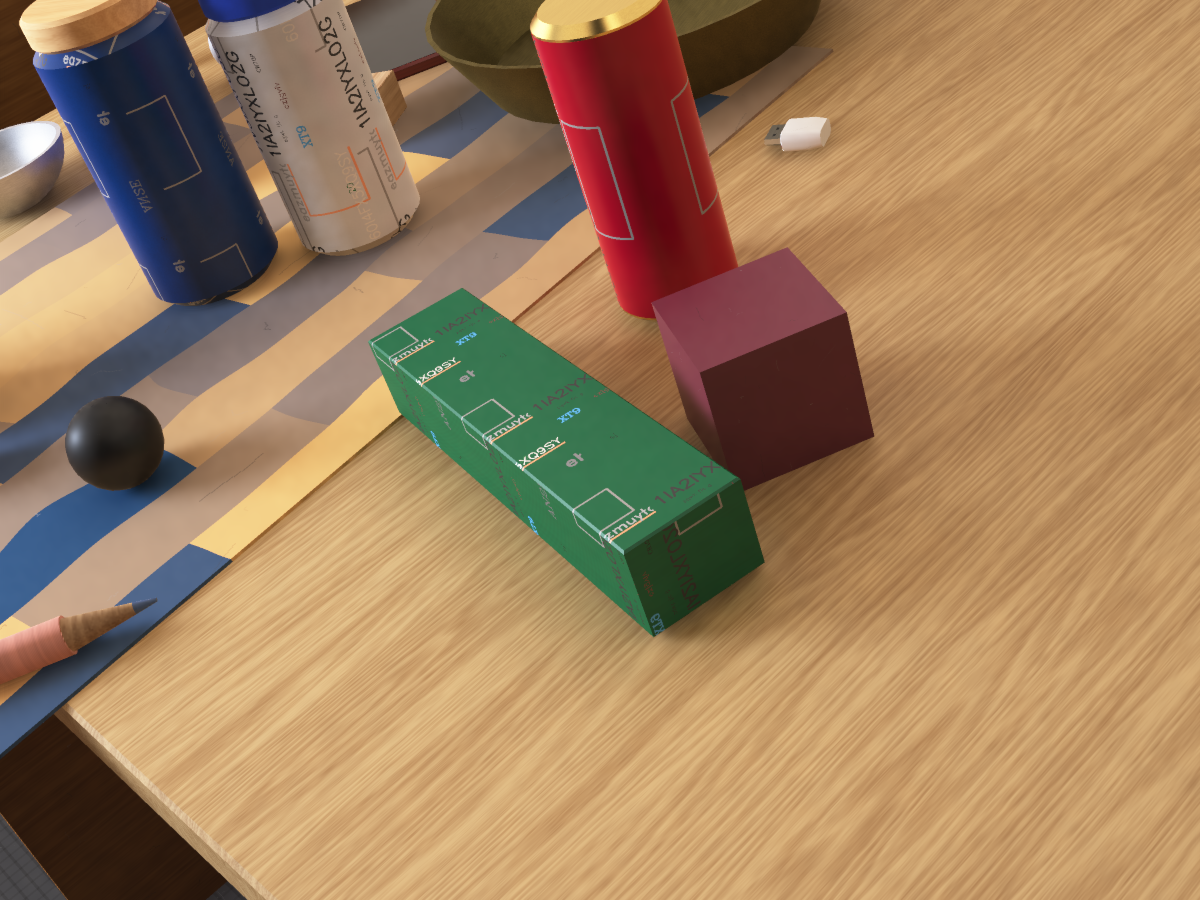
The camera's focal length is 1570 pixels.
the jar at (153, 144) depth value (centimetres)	72.6
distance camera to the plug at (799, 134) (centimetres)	73.1
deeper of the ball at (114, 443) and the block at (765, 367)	ball
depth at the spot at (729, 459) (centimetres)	54.2
